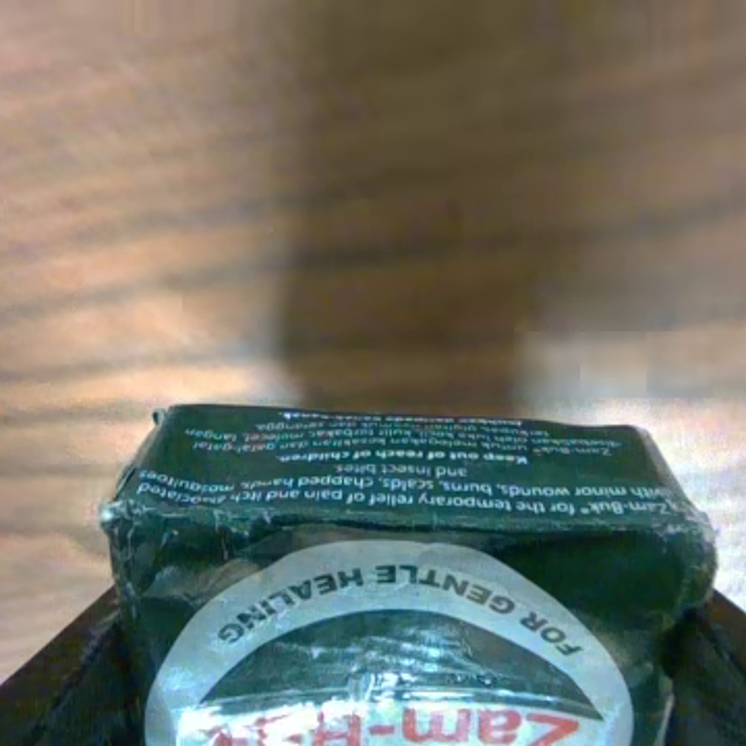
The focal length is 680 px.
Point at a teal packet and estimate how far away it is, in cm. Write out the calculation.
Location: (407, 579)
Opposite edges: (115, 576), (711, 576)
Size in the image = 711 - 115 = 596 px
True size ≈ 6.1 cm
Depth = focal length * true size / size in the image = 680 * 6.1 / 596 = 7.0 cm
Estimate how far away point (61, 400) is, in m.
0.153
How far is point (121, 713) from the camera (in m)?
0.062
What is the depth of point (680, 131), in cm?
12.6
